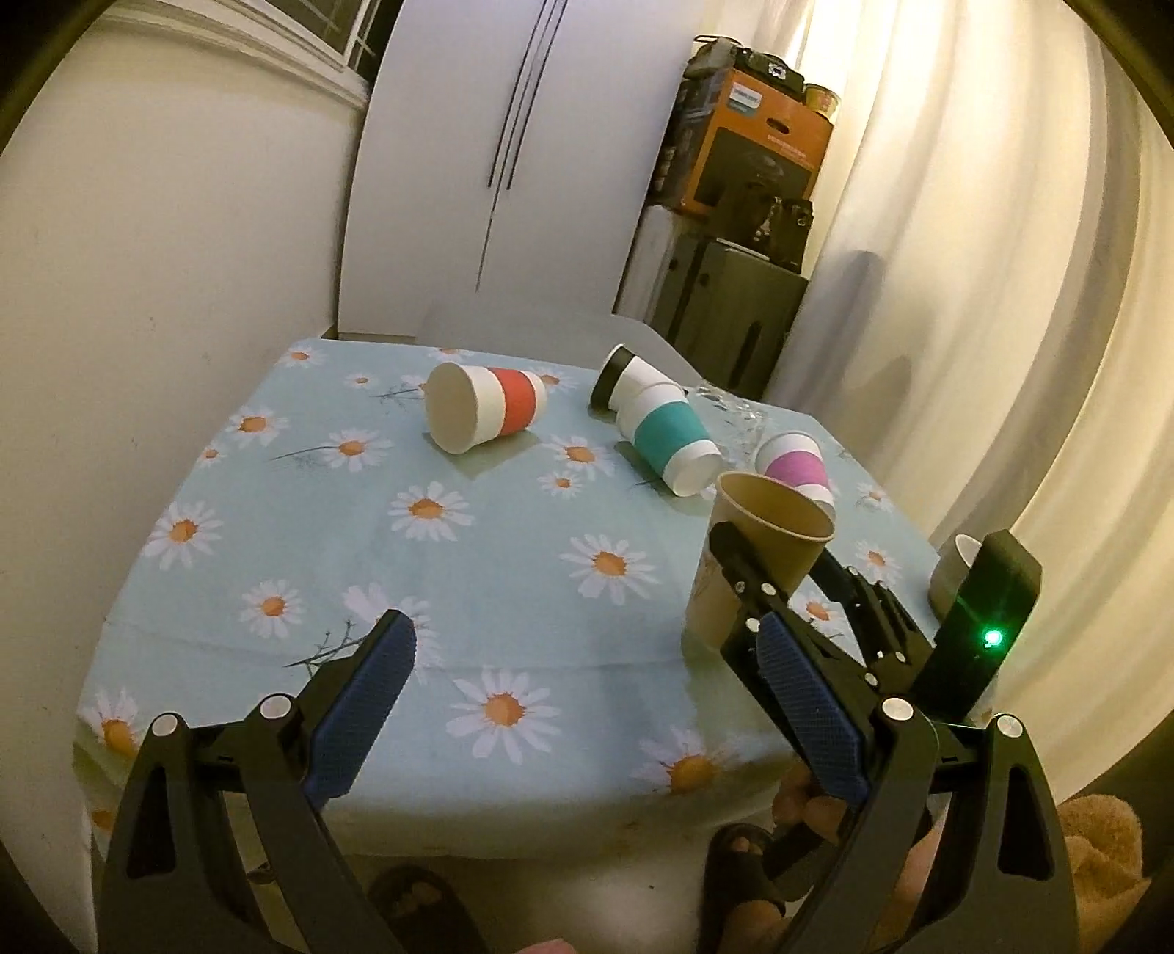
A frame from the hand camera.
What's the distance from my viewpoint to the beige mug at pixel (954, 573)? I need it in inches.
13.0 inches.

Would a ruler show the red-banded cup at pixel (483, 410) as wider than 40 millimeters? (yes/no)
Yes.

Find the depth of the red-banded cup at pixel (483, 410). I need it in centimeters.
33.5 centimeters.

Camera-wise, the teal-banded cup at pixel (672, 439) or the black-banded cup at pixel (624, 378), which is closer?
The teal-banded cup.

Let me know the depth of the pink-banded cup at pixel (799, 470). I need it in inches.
15.1 inches.

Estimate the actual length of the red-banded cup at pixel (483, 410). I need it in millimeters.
106 millimeters.

